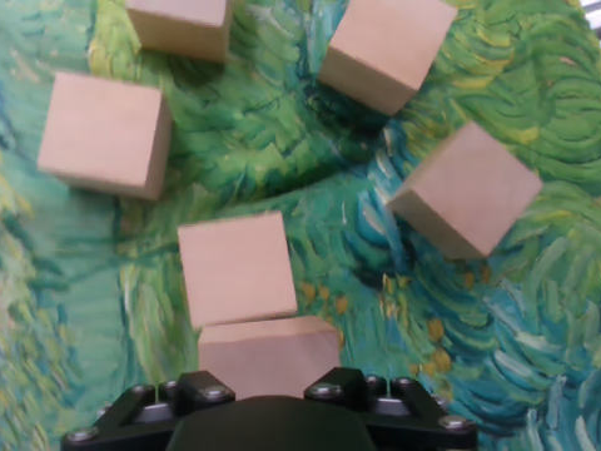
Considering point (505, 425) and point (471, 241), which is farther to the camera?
point (505, 425)

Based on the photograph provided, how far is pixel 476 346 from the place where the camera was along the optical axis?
388 mm

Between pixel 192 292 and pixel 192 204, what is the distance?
77mm

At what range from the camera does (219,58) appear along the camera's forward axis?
378 millimetres

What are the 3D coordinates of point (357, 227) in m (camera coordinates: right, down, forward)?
(0.039, 0.001, 0.386)

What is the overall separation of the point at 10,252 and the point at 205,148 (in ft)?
0.46

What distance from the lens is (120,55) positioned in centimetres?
37.6

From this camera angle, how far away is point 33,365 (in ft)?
1.15

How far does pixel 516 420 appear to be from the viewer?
38.7 cm

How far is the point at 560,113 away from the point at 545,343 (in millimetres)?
163

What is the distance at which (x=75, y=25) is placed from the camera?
37.5 cm

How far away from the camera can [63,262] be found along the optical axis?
359 millimetres

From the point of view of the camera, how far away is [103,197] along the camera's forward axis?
366 millimetres

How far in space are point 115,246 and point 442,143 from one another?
0.22 meters

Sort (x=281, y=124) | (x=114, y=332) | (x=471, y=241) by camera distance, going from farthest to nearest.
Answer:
(x=281, y=124) > (x=114, y=332) > (x=471, y=241)

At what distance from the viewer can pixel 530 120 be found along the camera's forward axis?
40.9 cm

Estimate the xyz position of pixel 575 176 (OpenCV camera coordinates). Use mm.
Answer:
(193, -35, 408)

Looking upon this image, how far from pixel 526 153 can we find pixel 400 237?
0.356ft

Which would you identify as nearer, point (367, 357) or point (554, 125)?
point (367, 357)

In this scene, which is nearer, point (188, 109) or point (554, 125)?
point (188, 109)

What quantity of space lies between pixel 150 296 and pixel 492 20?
1.010ft

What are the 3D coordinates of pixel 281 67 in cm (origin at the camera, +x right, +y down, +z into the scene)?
(-1.3, -11.0, 39.0)

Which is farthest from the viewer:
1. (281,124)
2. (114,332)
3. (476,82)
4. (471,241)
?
(476,82)
